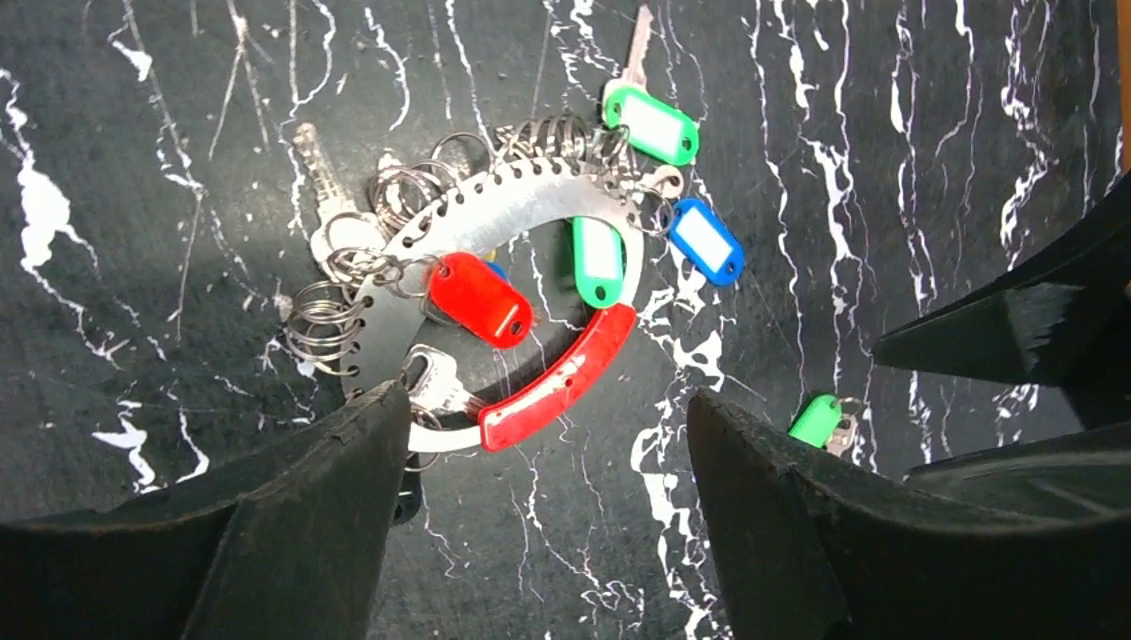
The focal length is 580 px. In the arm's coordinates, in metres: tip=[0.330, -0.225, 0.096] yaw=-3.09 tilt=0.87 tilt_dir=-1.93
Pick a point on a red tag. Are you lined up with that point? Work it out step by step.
Red tag: pixel (480, 299)
Going straight down, the gripper lands at: (459, 352)
Offset right in the picture ≈ 0.004 m
Offset up in the picture ≈ 0.021 m
Picture right, in the arm's axes = (cos(yaw), sin(yaw)) = (cos(-3.09), sin(-3.09)) = (-0.999, -0.052)
Picture up, in the arm's axes = (-sin(yaw), cos(yaw)) = (0.052, -0.999)
Move = offset right · picture right + offset up · picture up = 0.004 · (-0.999, -0.052) + 0.021 · (0.052, -0.999) = (-0.003, -0.021) m
New position = tip + move = (0.330, -0.225) + (-0.003, -0.021) = (0.327, -0.246) m
Length of the move = √((-0.003)² + (-0.021)²) = 0.021 m
Lined up (within 0.02 m)? 0.021 ≥ 0.02, so no
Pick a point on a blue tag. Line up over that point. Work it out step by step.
Blue tag: pixel (704, 240)
Going straight down, the gripper lands at: (459, 352)
Offset right in the picture ≈ 0.111 m
Offset up in the picture ≈ 0.044 m
Picture right, in the arm's axes = (cos(yaw), sin(yaw)) = (cos(-3.09), sin(-3.09)) = (-0.999, -0.052)
Picture up, in the arm's axes = (-sin(yaw), cos(yaw)) = (0.052, -0.999)
Move = offset right · picture right + offset up · picture up = 0.111 · (-0.999, -0.052) + 0.044 · (0.052, -0.999) = (-0.109, -0.050) m
New position = tip + move = (0.330, -0.225) + (-0.109, -0.050) = (0.221, -0.275) m
Length of the move = √((-0.109)² + (-0.050)²) = 0.120 m
Lined up before the move (within 0.02 m)? 0.120 ≥ 0.02, so no
